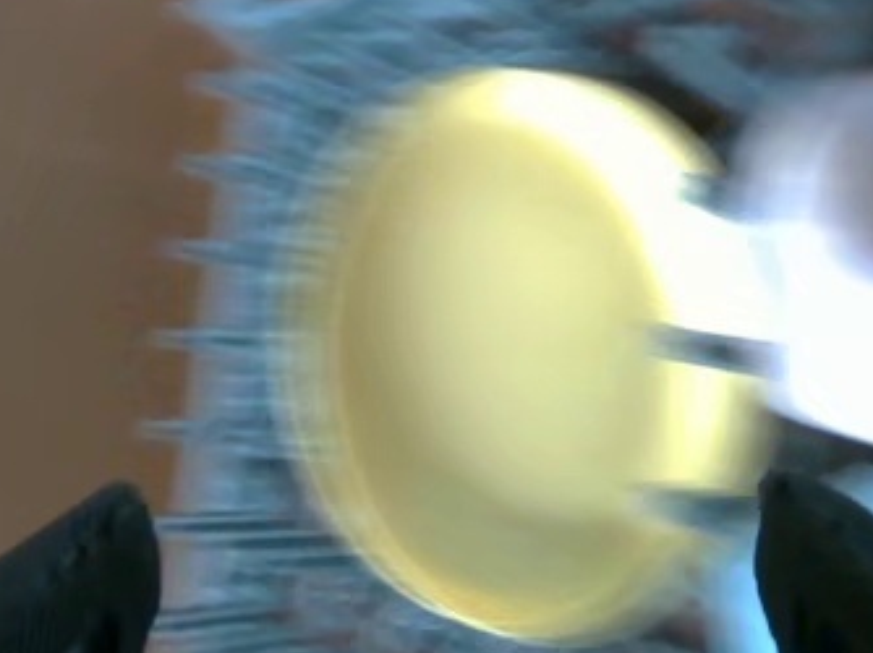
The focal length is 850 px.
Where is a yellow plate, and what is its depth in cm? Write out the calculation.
Pixel: (495, 408)
Edge pixels: (509, 633), (546, 73)
Size in the image = √((546 − 509)² + (633 − 73)²) = 561 px
True size ≈ 19.0 cm
Distance from the camera = focal length × true size ÷ size in the image = 850 × 19.0 ÷ 561 = 28.8 cm
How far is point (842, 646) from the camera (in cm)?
6.9
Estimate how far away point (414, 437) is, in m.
0.290
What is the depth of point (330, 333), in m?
0.269
